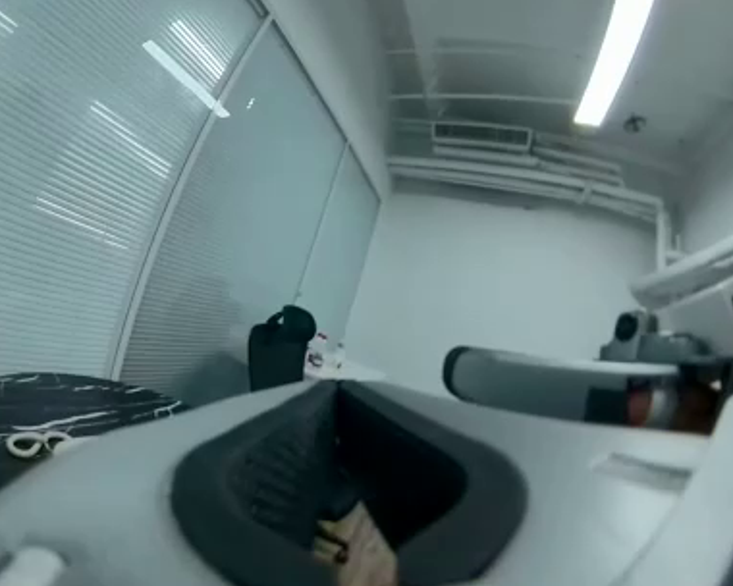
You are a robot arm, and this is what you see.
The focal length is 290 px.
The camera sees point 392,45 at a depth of 210.4 centimeters.
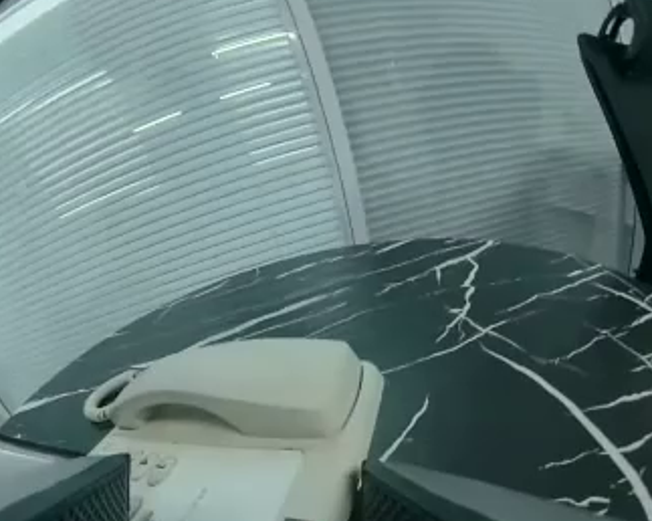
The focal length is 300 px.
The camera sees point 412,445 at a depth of 17.5 centimeters.
